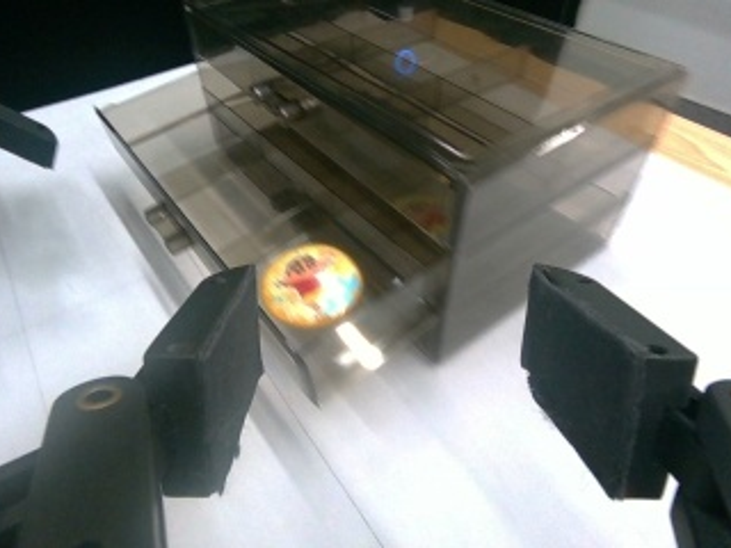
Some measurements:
Q: Find a round sticker and give the pixel.
A: (x=311, y=281)
Q: Report the depth value at the surface at (x=129, y=430). In m, please.
A: about 0.060 meters
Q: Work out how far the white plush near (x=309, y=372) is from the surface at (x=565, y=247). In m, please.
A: I can't tell, because I don't see any white plush.
